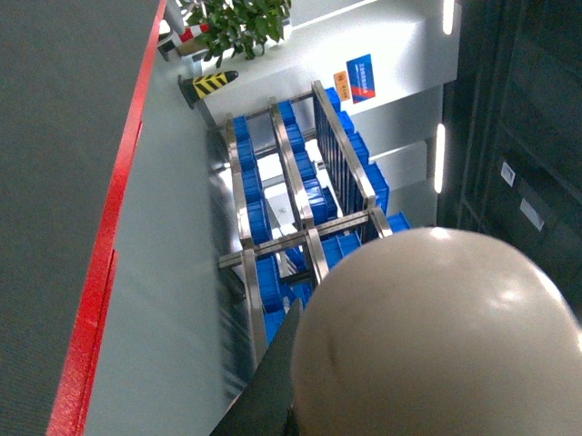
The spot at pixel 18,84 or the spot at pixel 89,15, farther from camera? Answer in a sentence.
I'd go with the spot at pixel 89,15.
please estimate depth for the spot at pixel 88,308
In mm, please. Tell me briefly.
Somewhere near 326 mm.
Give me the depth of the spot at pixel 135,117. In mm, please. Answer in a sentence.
It's about 563 mm away.
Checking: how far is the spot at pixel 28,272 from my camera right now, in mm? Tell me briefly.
Approximately 275 mm.
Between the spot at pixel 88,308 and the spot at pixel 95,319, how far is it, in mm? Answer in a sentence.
That's roughly 12 mm.
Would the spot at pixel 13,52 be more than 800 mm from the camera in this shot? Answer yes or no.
No
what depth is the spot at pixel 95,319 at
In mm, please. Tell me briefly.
Depth: 330 mm.
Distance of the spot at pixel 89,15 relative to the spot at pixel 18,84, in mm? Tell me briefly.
Around 262 mm, point to point.
